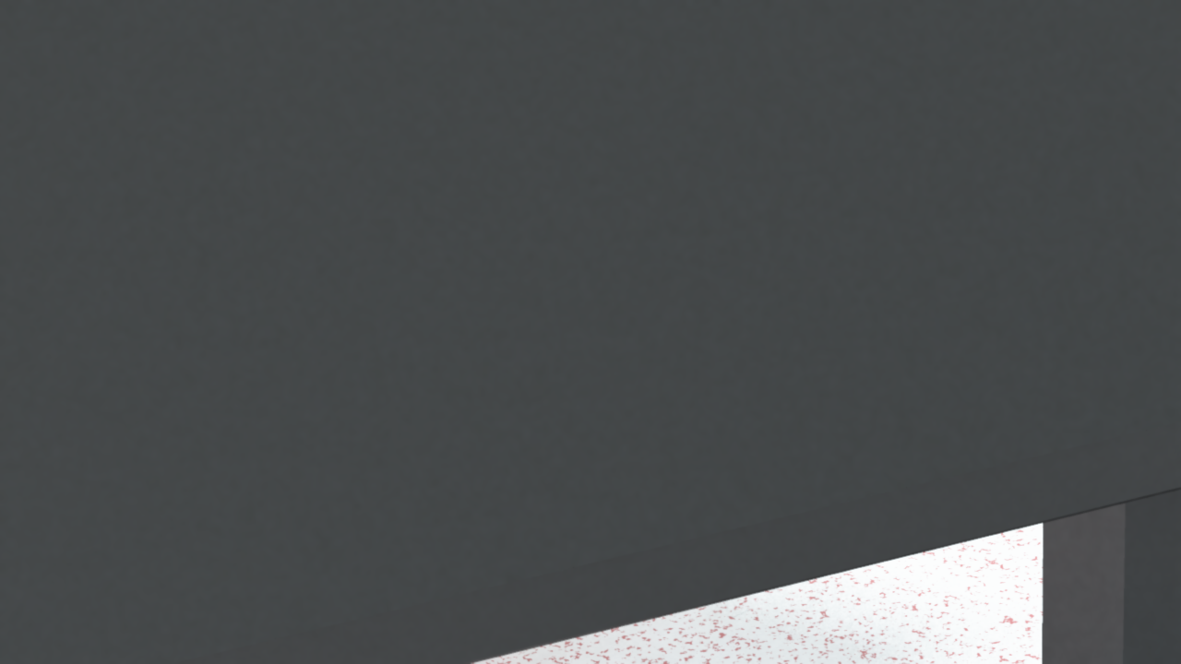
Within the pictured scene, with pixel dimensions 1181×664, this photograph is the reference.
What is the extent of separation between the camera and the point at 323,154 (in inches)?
25.52

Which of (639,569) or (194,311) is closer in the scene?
(194,311)

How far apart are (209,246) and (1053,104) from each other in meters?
0.12

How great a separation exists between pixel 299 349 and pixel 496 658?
0.811 feet

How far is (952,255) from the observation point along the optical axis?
0.70 metres

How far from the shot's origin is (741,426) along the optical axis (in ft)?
2.27

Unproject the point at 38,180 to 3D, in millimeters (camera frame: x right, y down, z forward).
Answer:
(-70, -19, 633)

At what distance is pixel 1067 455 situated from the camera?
2.358 feet

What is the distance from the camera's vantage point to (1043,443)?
715 millimetres

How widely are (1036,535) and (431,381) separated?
0.29 m

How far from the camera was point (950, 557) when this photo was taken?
927 mm

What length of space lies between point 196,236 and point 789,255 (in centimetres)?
8.8

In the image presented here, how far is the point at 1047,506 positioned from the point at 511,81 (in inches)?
4.57

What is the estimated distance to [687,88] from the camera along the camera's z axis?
668 mm

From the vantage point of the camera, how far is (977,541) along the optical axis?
93.2 cm

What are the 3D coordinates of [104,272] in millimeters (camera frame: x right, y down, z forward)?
(-63, -8, 642)

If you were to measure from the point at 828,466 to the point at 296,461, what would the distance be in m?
0.08

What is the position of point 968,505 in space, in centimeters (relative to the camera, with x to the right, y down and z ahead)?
(5.4, 2.5, 71.5)

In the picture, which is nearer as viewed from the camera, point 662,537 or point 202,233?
point 202,233

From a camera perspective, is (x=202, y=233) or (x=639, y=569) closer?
(x=202, y=233)

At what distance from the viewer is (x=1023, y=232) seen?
2.296 ft
